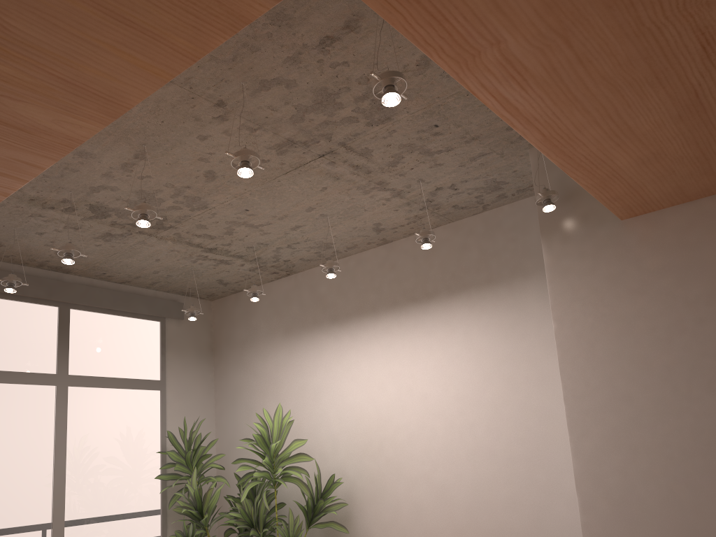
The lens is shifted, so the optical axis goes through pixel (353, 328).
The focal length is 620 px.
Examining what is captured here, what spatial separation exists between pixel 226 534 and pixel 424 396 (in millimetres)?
2415

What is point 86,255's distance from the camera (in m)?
3.91

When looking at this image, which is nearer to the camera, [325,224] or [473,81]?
[473,81]

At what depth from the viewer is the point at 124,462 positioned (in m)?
5.59

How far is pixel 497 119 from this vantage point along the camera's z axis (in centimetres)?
342

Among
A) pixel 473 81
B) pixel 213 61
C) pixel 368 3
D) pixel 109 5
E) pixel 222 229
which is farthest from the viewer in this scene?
pixel 222 229

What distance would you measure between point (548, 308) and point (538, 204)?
3.29ft

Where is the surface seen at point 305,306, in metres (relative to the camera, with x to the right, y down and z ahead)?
(-0.45, -0.21, 5.82)

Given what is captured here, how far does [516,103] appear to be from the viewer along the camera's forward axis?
2.15 meters

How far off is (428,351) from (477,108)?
83.0 inches

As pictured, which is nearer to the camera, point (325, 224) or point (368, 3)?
point (368, 3)

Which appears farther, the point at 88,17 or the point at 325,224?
the point at 325,224

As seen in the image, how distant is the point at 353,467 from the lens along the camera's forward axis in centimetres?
524

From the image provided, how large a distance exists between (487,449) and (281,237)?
2.29 m

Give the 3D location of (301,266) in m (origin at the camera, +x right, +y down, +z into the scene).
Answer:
(-0.48, -0.58, 5.76)

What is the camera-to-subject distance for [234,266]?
18.4 feet

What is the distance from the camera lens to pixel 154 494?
576 cm

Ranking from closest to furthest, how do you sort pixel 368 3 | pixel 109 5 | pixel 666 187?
pixel 109 5, pixel 368 3, pixel 666 187

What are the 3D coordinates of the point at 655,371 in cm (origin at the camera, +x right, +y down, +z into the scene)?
(156, 22, 318)

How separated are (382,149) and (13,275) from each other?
273 cm

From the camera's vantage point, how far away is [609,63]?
1960 mm

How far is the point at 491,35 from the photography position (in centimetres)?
179

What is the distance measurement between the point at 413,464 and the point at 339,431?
0.81 metres
